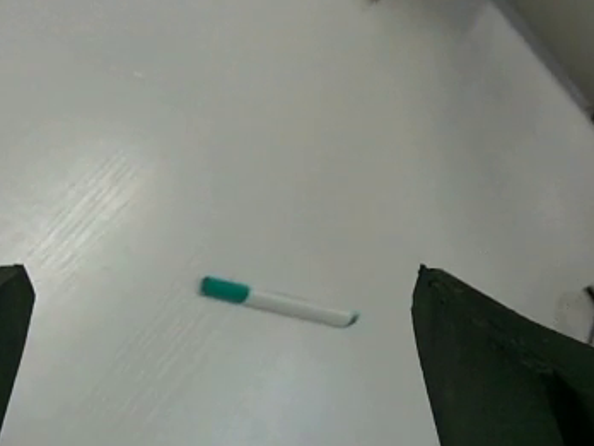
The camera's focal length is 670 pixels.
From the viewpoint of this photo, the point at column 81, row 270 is 39 centimetres away.
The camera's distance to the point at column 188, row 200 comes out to 45 centimetres.
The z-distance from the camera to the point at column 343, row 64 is 57 centimetres.
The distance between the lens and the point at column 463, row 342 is 12 centimetres.
